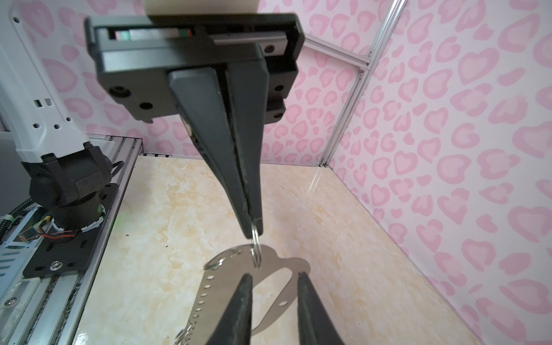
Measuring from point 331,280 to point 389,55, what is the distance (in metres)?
0.698

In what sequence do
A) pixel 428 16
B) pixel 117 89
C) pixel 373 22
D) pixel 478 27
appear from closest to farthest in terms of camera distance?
pixel 117 89, pixel 478 27, pixel 428 16, pixel 373 22

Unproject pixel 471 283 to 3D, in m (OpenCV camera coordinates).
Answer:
(0.462, 0.241, 0.453)

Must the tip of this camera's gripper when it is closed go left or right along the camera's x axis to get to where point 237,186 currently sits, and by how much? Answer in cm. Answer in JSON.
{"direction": "left", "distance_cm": 1.7}

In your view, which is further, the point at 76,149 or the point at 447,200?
the point at 447,200

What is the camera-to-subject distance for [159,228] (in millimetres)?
404

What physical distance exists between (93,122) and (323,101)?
2.479 feet

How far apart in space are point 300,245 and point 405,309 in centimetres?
25.5

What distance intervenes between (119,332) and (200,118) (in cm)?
34.2

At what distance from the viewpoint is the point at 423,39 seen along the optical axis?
1.864 ft

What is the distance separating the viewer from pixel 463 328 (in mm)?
425

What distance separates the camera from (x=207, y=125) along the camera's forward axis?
88mm

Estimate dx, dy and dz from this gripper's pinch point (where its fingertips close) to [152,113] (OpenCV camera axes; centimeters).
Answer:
(-7.4, -8.5, 2.4)

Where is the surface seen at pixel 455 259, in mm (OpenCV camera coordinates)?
(451, 199, 480)

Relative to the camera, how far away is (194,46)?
0.289 feet

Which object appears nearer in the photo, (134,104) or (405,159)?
(134,104)

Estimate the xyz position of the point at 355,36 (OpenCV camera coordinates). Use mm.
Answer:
(274, -435, 655)

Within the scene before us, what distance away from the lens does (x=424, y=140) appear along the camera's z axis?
0.556 m

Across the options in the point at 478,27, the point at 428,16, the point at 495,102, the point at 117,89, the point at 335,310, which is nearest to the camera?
the point at 117,89

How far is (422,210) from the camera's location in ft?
1.809

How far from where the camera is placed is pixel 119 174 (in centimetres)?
48.6

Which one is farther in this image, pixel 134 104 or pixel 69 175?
pixel 69 175

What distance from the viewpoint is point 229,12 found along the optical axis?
9.7cm

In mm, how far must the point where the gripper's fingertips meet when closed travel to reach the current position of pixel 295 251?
385

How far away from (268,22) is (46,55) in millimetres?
676

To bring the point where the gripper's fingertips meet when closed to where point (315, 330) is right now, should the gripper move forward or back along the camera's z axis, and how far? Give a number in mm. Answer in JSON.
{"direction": "back", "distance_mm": 33}

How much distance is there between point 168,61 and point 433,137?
2.188ft
